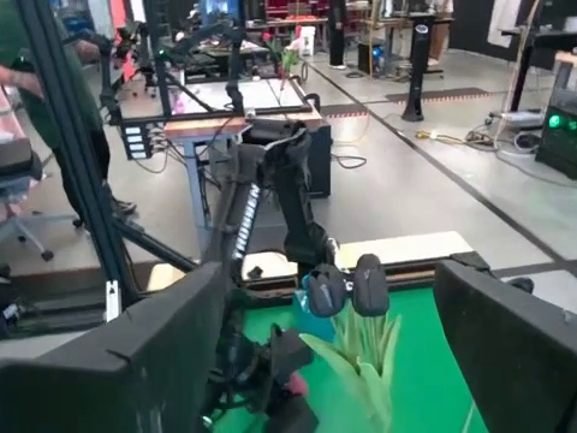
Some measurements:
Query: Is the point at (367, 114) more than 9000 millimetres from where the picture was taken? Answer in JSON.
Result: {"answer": false}
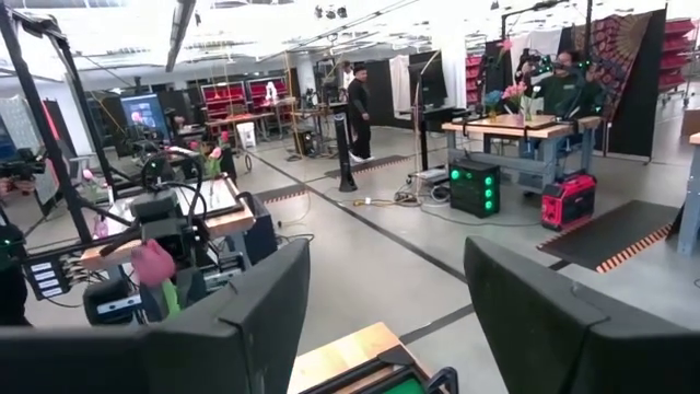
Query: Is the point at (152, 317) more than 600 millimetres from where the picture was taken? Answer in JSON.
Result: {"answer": false}
